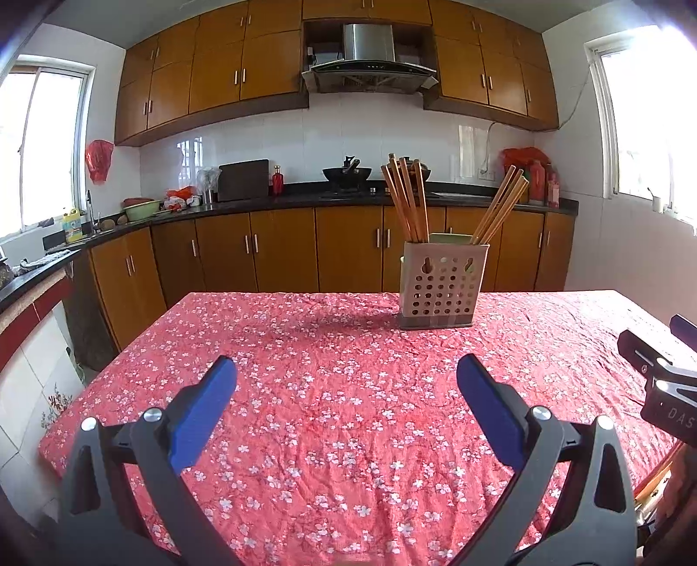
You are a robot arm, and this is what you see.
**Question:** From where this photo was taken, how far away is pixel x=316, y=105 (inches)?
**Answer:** 67.7 in

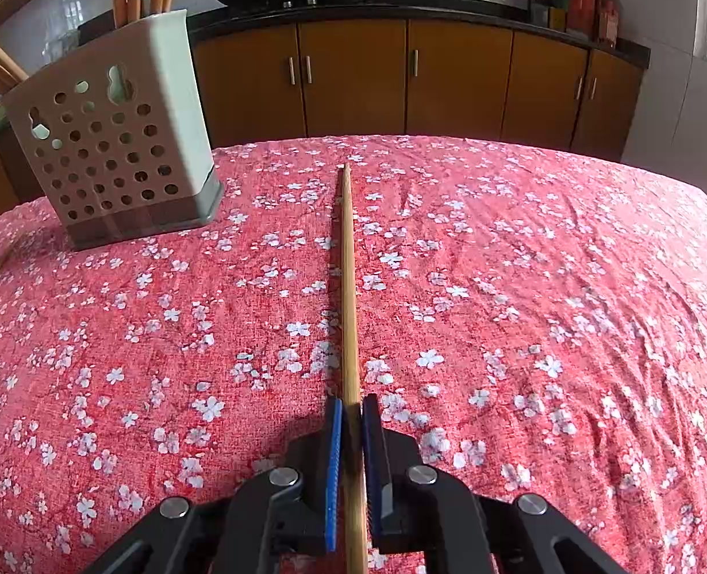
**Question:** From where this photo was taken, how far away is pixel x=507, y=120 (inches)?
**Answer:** 50.4 in

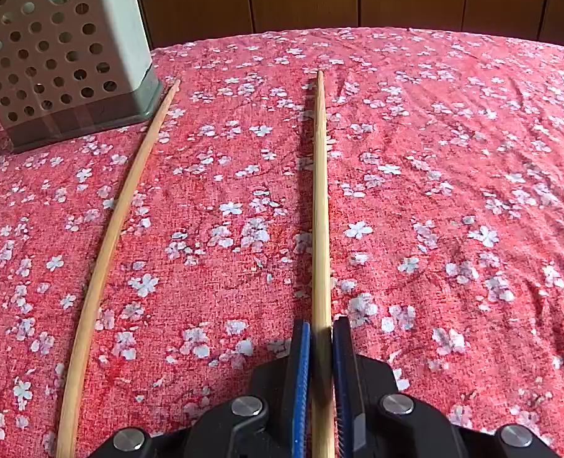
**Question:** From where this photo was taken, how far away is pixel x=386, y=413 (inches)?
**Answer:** 2.7 in

